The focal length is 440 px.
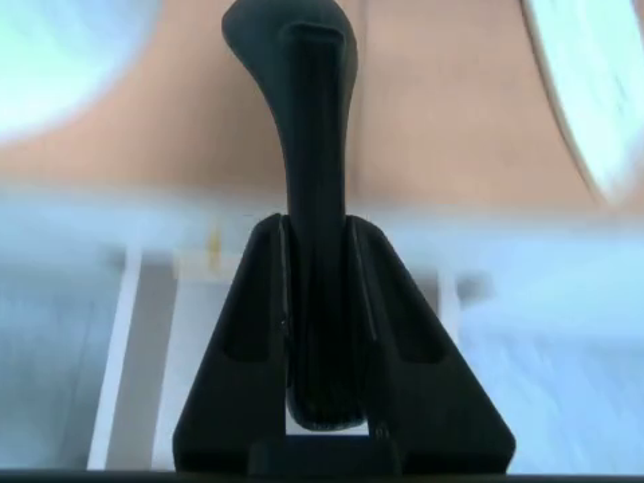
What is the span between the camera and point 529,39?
10.39 inches

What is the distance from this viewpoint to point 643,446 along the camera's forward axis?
0.934 m

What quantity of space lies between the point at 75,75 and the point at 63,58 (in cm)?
1.0

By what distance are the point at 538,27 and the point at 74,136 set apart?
26.9 cm

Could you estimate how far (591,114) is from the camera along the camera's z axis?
0.817 ft

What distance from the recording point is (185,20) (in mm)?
245

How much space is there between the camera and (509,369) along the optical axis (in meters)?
0.959

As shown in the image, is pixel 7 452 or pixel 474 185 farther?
pixel 7 452

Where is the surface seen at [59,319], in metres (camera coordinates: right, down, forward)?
(-0.610, 0.183, 0.965)

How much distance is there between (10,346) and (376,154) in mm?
1063

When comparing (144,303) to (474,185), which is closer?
(474,185)

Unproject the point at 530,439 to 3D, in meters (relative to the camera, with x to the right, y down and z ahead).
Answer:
(0.422, 0.404, 0.926)

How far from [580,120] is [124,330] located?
0.431m

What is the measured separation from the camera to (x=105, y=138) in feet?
0.761

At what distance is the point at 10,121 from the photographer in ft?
0.729

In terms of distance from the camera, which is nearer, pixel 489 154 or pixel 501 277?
pixel 489 154

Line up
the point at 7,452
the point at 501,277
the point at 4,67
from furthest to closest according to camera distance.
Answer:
1. the point at 7,452
2. the point at 501,277
3. the point at 4,67

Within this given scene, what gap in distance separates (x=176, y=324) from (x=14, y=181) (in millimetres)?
387

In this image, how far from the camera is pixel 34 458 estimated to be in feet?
2.877

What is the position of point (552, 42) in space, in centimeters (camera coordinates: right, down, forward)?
(12.8, -11.2, 25.6)

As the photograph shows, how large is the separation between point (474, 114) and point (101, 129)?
0.208m

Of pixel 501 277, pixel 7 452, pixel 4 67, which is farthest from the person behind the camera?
pixel 7 452

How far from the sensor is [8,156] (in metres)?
0.229
